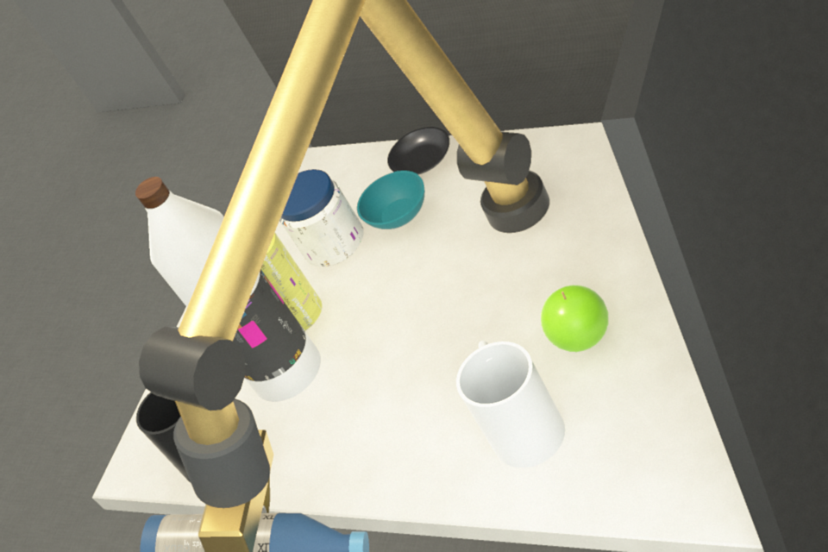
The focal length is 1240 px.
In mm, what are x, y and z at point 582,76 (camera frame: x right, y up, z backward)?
(220, 261, -1623)

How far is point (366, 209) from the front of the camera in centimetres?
155.6

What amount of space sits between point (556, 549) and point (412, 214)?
2.887ft

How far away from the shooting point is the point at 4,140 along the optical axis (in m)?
3.838

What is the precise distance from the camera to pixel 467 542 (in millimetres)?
2228

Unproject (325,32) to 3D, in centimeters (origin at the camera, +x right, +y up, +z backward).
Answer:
(-7.9, 21.9, -111.7)

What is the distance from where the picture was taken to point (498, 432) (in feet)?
3.902

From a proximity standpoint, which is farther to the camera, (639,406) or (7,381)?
(7,381)

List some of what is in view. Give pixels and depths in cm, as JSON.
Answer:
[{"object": "bowl", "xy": [392, 200], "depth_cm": 156.9}, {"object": "bottle", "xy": [266, 315], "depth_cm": 134.1}]

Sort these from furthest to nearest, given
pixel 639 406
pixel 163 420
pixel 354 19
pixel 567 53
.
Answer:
pixel 567 53, pixel 163 420, pixel 639 406, pixel 354 19

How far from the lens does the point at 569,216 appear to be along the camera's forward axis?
1.436m

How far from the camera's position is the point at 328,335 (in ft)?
4.791

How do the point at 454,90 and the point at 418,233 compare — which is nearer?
the point at 454,90

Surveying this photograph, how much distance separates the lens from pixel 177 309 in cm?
297.6

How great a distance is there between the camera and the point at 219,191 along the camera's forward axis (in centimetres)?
322.4

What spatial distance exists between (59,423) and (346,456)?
171.8cm

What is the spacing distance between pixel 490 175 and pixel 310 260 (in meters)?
0.274

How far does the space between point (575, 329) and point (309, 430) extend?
0.324m
